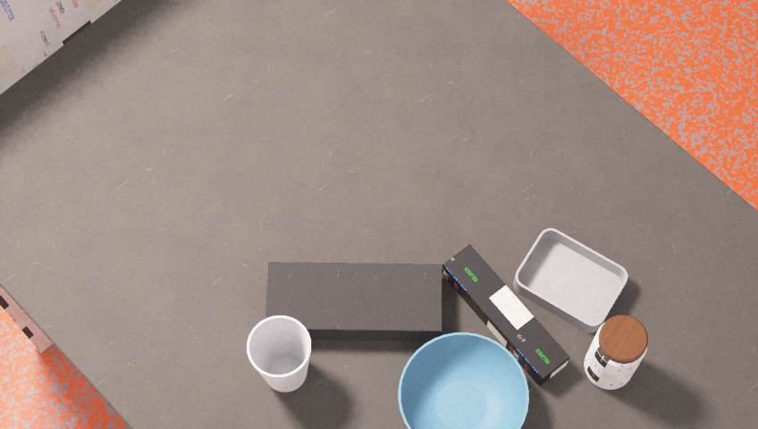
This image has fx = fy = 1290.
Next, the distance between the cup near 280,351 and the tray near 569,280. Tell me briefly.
About 39 cm apart.
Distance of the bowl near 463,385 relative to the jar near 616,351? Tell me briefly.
roughly 21 cm
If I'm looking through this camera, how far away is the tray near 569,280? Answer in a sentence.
It's about 169 cm away.
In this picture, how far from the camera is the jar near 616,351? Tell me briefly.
Close to 152 cm.
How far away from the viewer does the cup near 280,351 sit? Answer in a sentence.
The cup near 280,351 sits about 165 cm away.
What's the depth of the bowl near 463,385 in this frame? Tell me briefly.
163 cm or so.
